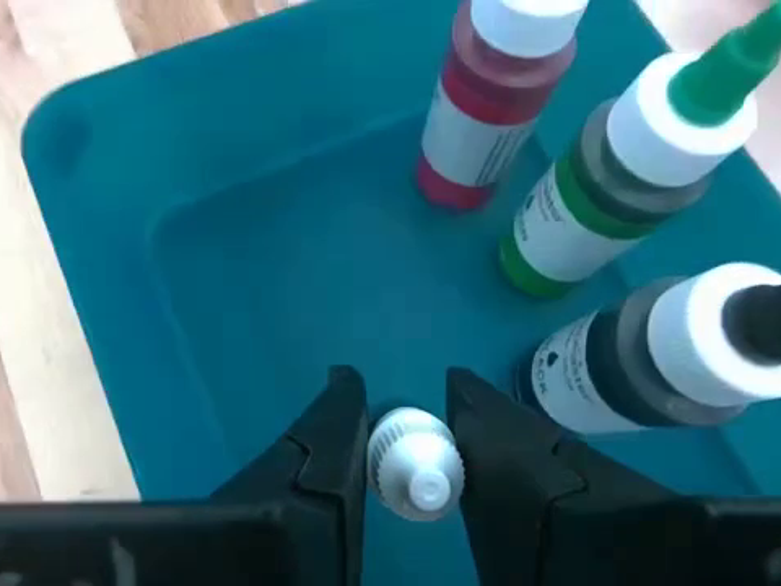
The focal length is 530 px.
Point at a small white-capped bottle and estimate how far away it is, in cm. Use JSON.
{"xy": [414, 464], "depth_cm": 8.3}
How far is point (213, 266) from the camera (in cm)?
20.3
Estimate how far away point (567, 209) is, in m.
0.149
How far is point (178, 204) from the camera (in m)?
0.207
